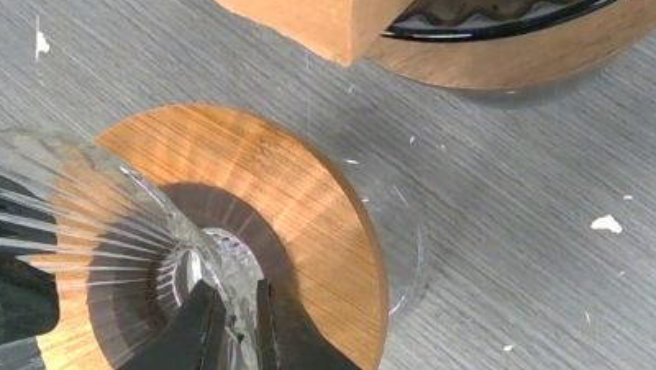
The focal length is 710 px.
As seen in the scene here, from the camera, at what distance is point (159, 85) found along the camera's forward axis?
0.323m

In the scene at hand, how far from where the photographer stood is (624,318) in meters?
0.277

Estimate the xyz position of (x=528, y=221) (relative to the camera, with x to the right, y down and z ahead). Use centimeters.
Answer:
(7.7, 1.5, 28.4)

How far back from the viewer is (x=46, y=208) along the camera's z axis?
150 mm

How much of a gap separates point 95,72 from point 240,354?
0.250 m

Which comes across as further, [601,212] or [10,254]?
[601,212]

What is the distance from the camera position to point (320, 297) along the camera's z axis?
15.6 cm

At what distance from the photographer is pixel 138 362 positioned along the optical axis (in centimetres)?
9.4

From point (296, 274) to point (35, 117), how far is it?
0.238m

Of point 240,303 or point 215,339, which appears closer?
point 215,339

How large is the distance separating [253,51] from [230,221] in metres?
0.164

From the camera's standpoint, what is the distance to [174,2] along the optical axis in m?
0.318

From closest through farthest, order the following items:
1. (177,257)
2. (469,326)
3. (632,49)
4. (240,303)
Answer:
(240,303) → (177,257) → (632,49) → (469,326)

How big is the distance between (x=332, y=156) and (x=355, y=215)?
0.494 feet

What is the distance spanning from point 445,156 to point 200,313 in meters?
0.190

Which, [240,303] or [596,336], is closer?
[240,303]

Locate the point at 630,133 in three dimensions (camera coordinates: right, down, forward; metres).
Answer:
(0.110, -0.019, 0.273)

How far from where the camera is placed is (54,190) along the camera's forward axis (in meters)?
0.148

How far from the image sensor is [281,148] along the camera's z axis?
0.514ft

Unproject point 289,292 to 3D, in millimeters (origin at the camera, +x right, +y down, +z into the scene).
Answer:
(-9, 24, 157)

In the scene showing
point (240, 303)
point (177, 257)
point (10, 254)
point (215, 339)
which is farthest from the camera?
point (177, 257)

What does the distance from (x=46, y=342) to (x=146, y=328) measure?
26 millimetres

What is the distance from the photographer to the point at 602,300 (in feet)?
0.915
